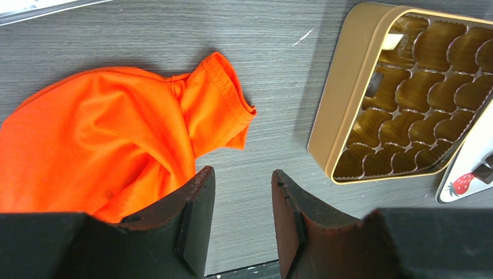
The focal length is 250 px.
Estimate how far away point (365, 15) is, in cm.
21.3
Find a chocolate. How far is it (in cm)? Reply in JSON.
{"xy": [483, 172], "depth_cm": 44.7}
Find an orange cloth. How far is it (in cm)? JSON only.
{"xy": [105, 138], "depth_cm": 22.1}
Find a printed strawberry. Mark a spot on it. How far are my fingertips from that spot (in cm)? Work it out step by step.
Where the fingertips would meet: pixel (242, 171), depth ≈ 14.9 cm
Printed strawberry: pixel (459, 187), depth ≈ 47.5 cm
Ahead = object depth − fingertip depth = 47.5 − 14.9 = 32.6 cm
Right of the fingertips ≈ 41.1 cm
Down from the fingertips ≈ 7.1 cm
Total distance = √(ahead² + right² + down²) = √(32.6² + 41.1² + 7.1²) = 52.9 cm
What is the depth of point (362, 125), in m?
0.31
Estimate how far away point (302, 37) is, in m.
0.24
